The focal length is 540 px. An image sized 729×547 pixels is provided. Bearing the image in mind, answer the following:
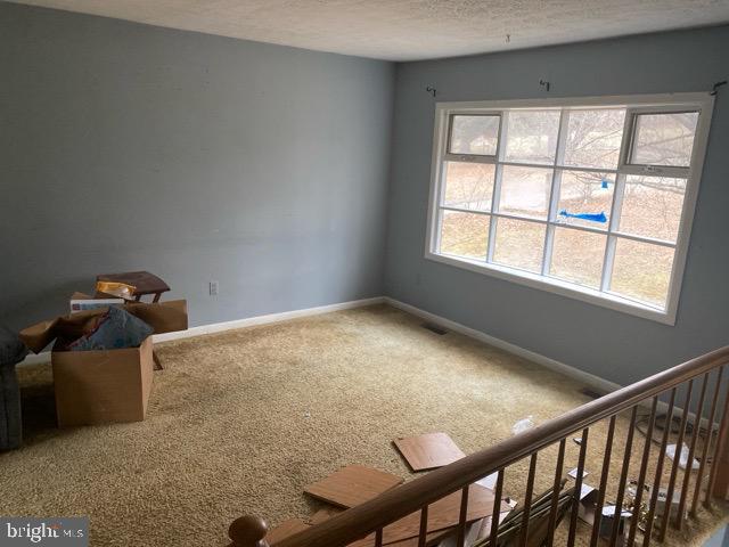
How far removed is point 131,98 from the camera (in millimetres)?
3812

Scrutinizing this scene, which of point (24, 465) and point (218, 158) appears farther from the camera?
point (218, 158)

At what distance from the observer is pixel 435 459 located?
2846mm

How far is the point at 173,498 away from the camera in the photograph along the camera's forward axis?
8.01 ft

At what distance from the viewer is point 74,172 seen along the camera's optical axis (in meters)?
3.69

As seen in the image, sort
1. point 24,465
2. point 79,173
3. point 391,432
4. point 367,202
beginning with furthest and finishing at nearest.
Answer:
point 367,202, point 79,173, point 391,432, point 24,465

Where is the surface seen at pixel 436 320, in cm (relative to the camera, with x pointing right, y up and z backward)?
(68, -45, -507)

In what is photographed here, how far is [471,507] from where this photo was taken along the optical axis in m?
2.33

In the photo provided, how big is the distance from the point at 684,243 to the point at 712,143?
0.60m

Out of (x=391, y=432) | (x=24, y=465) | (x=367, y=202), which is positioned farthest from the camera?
(x=367, y=202)

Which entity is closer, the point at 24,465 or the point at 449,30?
the point at 24,465

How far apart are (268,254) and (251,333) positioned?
0.70 metres

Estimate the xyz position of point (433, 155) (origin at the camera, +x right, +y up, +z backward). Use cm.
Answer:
(63, 107, -489)

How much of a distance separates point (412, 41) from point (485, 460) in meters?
3.42

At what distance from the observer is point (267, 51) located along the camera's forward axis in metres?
4.33

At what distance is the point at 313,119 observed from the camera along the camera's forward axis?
472cm

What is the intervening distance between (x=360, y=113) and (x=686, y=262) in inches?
118

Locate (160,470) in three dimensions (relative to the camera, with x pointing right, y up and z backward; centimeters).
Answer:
(-100, -97, -264)

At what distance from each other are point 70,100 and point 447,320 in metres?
3.45

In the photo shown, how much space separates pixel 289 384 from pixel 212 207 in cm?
161

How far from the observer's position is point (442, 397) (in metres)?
3.59

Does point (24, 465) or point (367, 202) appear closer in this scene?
point (24, 465)

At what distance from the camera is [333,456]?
2.83 metres
